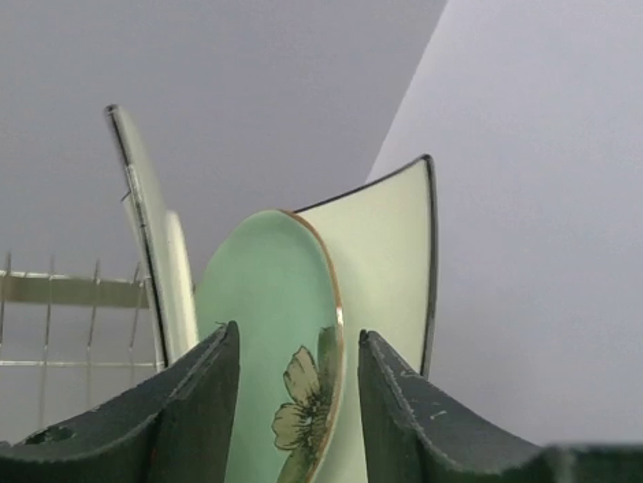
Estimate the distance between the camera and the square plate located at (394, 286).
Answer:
approx. 11.4 inches
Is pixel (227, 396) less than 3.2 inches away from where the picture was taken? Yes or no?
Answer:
no
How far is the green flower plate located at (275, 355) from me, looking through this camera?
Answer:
approx. 12.6 inches
